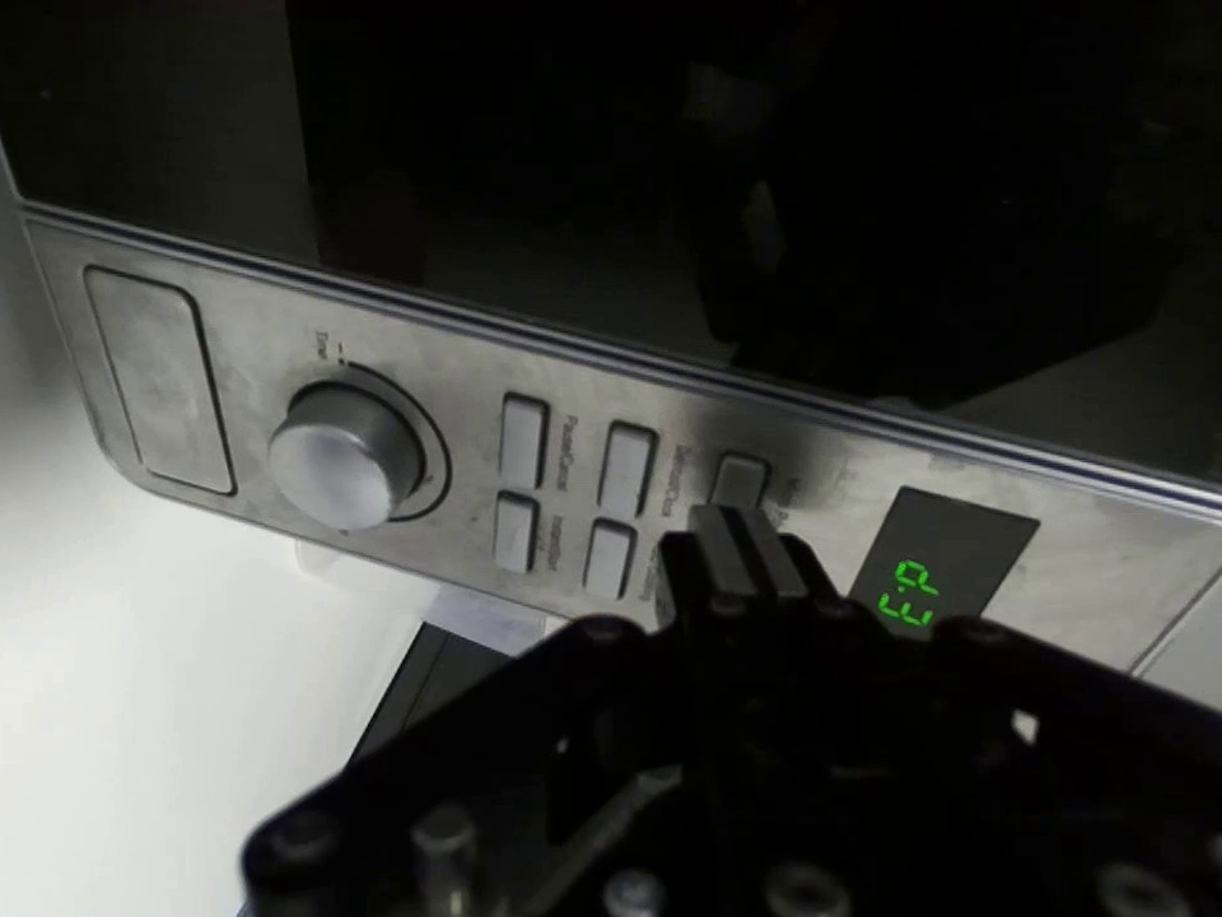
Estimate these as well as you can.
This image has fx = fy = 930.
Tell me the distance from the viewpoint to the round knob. 18.8 centimeters
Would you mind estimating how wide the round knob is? 2.9 centimeters
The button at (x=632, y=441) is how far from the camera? 17.8 centimeters
